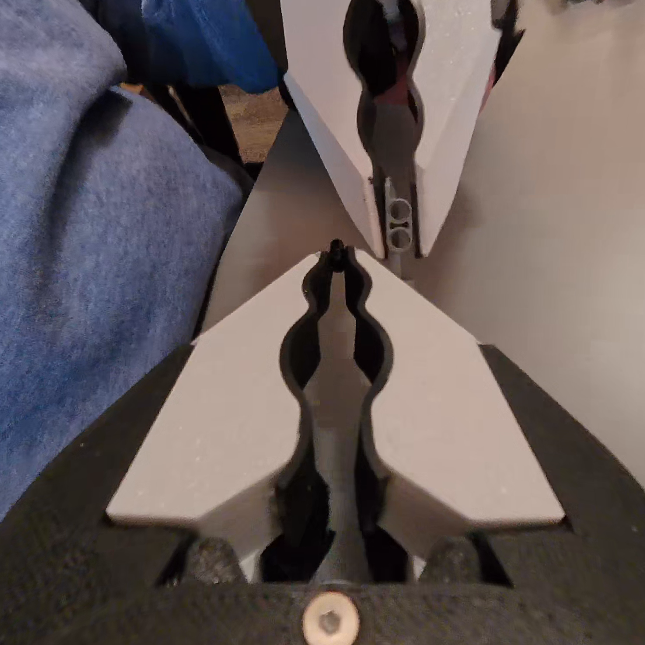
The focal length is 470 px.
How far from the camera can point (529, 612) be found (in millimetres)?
52

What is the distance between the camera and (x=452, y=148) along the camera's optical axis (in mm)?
131

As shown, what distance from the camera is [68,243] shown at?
194 mm

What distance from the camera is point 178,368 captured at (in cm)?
9.0

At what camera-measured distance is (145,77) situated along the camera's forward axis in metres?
0.368

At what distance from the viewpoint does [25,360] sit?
169mm

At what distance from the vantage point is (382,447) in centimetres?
7.4

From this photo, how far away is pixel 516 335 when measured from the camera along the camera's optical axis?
17.6cm

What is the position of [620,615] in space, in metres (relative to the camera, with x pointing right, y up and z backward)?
(0.034, -0.033, -0.055)

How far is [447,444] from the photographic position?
0.245 feet
